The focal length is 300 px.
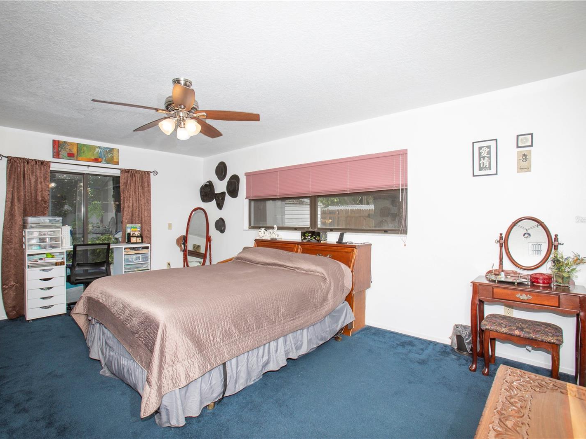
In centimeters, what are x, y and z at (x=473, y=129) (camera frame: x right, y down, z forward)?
(176, -88, 298)

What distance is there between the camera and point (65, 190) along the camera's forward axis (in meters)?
4.42

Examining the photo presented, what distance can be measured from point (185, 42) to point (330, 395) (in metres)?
2.72

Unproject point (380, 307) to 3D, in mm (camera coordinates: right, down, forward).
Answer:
(1036, 1044, 3572)

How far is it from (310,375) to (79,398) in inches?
67.7

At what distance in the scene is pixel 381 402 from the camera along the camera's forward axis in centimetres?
212

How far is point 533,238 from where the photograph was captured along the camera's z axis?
2.71 metres

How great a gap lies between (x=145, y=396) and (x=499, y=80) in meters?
3.58

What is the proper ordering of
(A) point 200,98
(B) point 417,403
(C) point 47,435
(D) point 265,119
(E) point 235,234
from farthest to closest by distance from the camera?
(E) point 235,234 → (D) point 265,119 → (A) point 200,98 → (B) point 417,403 → (C) point 47,435

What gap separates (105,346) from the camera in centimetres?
243

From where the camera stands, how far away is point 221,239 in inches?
214

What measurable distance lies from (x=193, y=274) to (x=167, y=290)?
2.19ft

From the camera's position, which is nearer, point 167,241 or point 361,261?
point 361,261

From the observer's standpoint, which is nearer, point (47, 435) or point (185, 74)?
point (47, 435)

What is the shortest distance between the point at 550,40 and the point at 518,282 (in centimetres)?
179

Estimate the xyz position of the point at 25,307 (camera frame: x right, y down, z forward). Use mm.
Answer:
(-3381, 1107, 3639)

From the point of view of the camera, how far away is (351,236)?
384 cm

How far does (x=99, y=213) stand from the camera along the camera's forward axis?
474cm

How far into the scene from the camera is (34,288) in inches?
144

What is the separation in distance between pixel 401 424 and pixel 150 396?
1530mm

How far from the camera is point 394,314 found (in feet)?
11.4

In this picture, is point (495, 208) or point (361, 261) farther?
point (361, 261)

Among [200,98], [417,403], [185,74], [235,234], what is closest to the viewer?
[417,403]
